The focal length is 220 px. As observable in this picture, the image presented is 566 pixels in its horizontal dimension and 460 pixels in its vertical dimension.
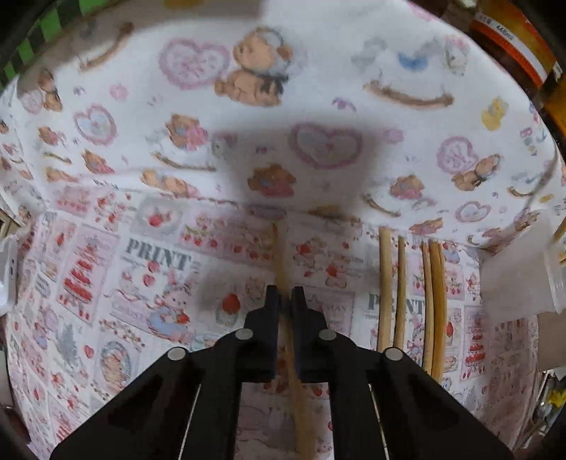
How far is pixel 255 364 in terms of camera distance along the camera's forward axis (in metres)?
0.068

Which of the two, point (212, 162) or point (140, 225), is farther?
point (140, 225)

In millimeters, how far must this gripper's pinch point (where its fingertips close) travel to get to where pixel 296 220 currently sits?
53

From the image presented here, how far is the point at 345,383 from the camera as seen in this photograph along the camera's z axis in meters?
0.053

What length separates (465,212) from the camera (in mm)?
123

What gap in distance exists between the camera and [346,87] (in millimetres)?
68

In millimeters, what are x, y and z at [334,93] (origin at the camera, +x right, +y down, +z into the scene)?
(21, -57, 72)

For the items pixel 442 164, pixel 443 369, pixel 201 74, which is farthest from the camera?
pixel 443 369

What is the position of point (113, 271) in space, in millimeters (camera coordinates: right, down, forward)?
(-122, 26, 121)

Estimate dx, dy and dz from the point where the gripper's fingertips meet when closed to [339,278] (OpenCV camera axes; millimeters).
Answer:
(39, -6, 11)

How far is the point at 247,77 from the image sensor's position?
0.223 feet

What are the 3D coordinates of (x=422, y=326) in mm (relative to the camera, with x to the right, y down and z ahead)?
(108, 69, 131)

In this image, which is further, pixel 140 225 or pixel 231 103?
pixel 140 225

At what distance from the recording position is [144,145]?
0.335 feet

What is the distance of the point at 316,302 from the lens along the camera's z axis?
133 millimetres

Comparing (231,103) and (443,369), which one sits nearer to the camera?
(231,103)

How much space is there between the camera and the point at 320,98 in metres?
0.075

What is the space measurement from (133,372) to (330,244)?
165 millimetres

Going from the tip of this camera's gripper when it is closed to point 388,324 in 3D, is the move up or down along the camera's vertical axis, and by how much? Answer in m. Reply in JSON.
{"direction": "down", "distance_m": 0.027}

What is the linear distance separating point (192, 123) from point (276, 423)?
0.174 meters

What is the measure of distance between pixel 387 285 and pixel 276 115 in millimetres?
131

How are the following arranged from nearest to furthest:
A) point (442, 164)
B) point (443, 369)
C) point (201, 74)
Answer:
1. point (201, 74)
2. point (442, 164)
3. point (443, 369)

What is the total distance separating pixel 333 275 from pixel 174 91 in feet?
0.461

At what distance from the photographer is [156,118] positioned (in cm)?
8.5

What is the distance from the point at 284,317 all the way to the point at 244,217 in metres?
0.073

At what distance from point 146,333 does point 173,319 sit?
2.3cm

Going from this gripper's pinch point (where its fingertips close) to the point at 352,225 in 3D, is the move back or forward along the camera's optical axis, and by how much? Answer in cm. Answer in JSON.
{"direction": "forward", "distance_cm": 2.9}
